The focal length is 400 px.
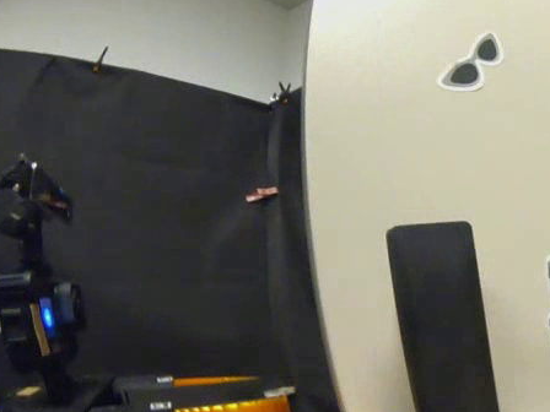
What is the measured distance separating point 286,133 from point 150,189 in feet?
1.831

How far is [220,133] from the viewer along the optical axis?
4.860ft

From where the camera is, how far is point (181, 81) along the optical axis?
4.901 ft

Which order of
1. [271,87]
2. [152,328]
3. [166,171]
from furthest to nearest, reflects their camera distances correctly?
[271,87] → [166,171] → [152,328]

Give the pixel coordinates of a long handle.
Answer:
(448, 374)

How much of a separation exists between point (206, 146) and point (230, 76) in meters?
0.437

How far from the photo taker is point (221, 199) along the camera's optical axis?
140.0 cm

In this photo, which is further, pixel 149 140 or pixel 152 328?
pixel 149 140

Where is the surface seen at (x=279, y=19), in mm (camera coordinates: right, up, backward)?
(-99, 1080, -1887)

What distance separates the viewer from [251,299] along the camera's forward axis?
4.347 feet

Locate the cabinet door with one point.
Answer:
[524,204]

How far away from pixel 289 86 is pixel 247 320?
104.2 cm

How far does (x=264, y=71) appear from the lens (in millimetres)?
1753

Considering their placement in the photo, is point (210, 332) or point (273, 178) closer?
point (210, 332)

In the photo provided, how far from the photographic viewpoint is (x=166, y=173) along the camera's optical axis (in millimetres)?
1358

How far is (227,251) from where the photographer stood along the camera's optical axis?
134.7cm

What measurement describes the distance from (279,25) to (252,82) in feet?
1.520

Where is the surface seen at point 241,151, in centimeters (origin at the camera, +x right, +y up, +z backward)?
(-13.9, 22.7, -149.7)

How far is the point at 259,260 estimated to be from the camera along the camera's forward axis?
1389 millimetres
